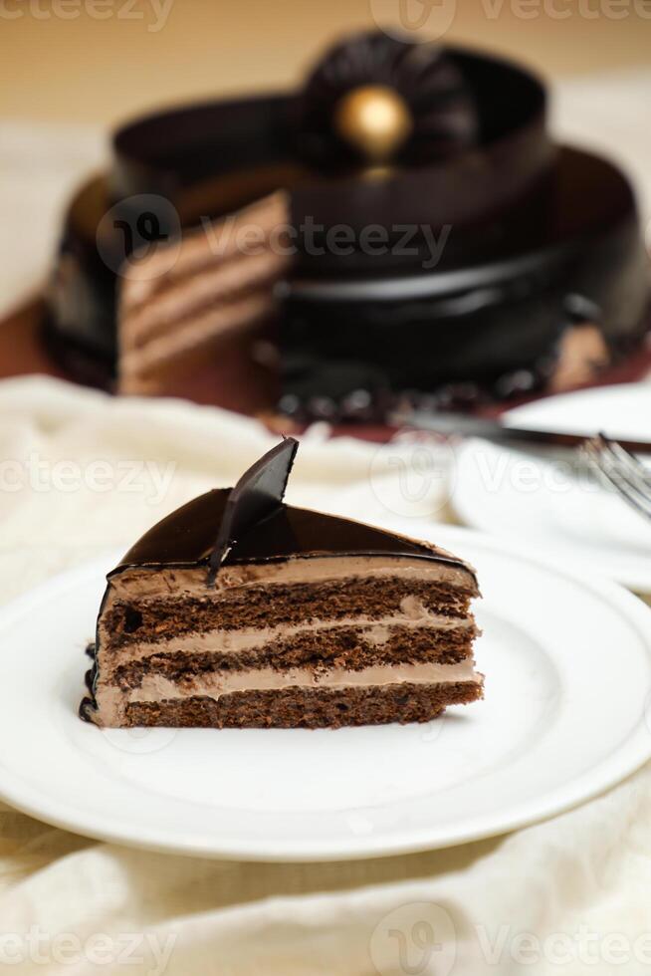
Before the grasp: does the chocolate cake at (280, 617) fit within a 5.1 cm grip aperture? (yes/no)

no

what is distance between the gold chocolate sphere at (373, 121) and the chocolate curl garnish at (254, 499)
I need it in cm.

approximately 46.4 cm

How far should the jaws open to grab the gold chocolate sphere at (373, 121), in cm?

approximately 3.3 cm

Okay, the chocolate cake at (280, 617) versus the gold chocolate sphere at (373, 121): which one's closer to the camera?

the chocolate cake

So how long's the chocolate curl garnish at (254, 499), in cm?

approximately 4.5 cm

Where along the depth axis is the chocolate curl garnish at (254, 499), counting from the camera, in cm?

approximately 53.0 cm

